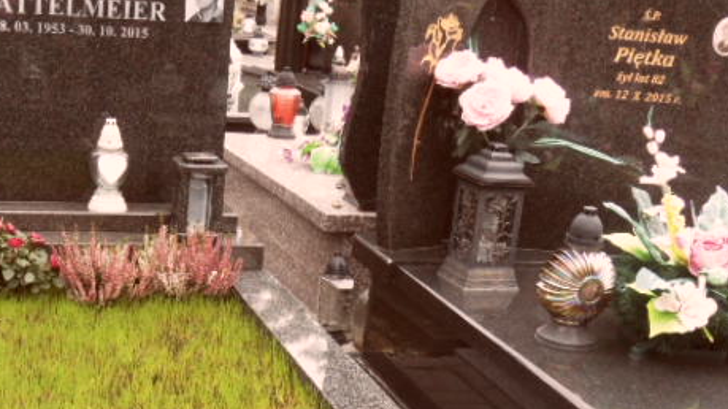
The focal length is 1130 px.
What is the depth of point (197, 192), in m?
3.212
